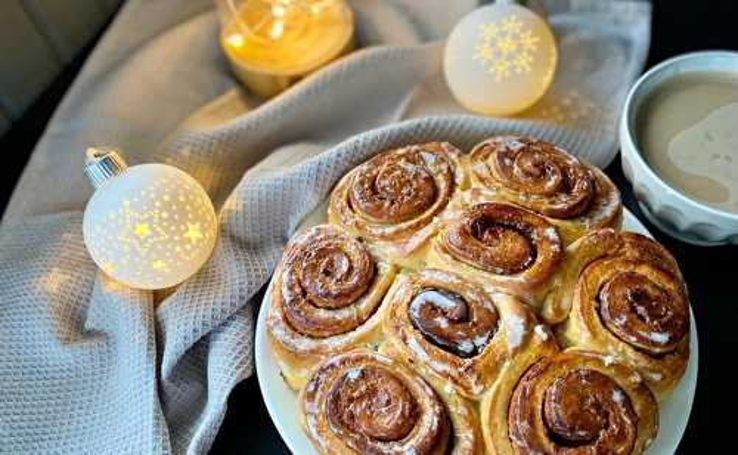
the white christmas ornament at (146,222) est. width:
9 centimetres
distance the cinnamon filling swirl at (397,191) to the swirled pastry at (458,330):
10 centimetres
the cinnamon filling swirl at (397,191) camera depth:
66 centimetres
